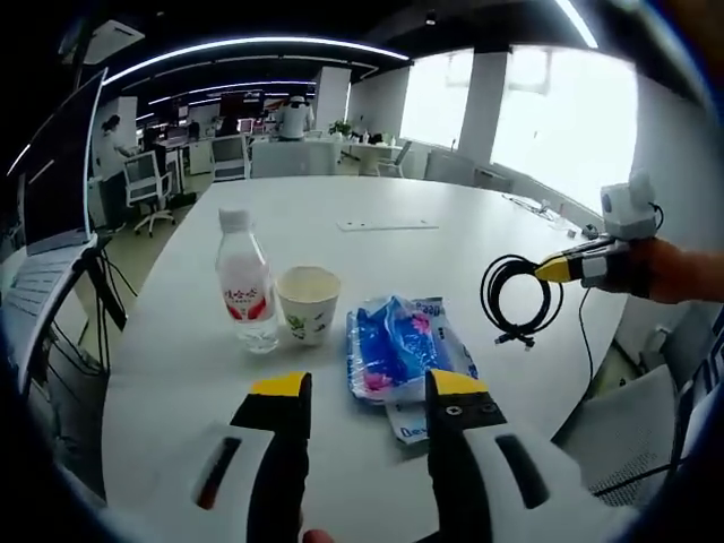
Of pixel <385, 274> and pixel <519, 156>, nearest the camera position is pixel <385, 274>.
The distance from the camera to pixel <200, 416> is 0.17 meters.
Pixel <563, 199> sits 1.73 meters from the camera.
The camera sees pixel <445, 108> at a depth of 3.02 meters.
The z-distance from the camera to pixel <441, 200> is 0.94 meters.
The Euclidean distance from pixel <441, 200> to pixel <445, 108> measures 3.22 meters.
